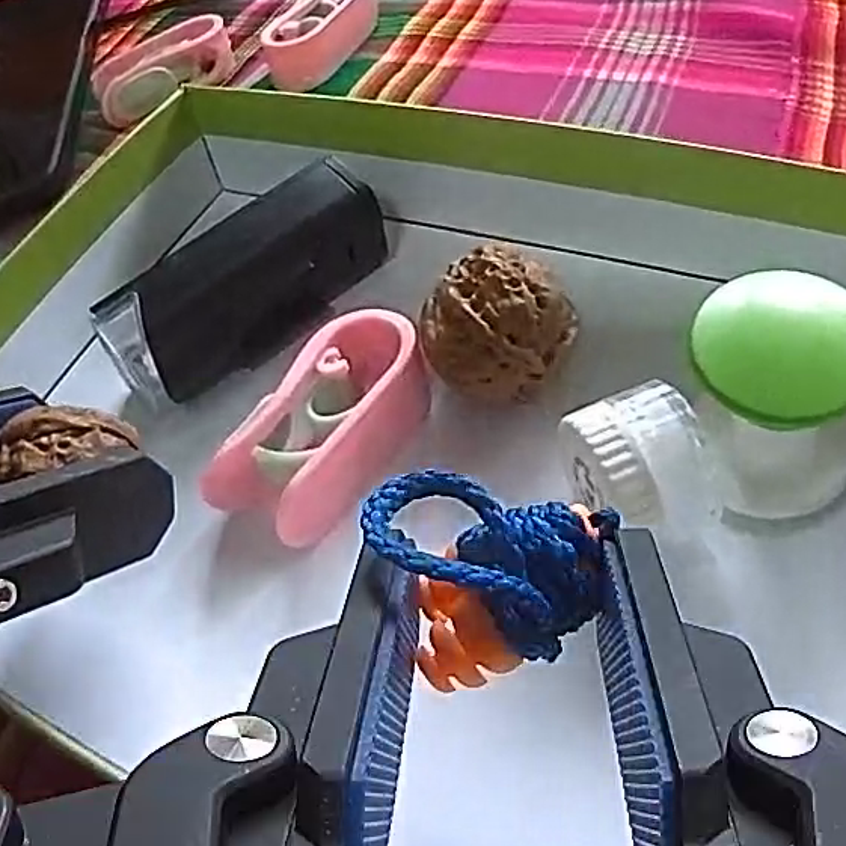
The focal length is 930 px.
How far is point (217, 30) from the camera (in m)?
0.286
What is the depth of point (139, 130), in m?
0.214
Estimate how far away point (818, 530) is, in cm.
15.6
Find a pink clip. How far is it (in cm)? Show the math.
Location: (349, 400)
Edge pixels: (267, 504), (414, 327)
Apparent span = sqrt((414 - 267)**2 + (504 - 327)**2) = 230 px
Actual span ~ 4.5 cm
Depth = focal length * actual span / apparent span = 930 * 4.5 / 230 = 18.2 cm
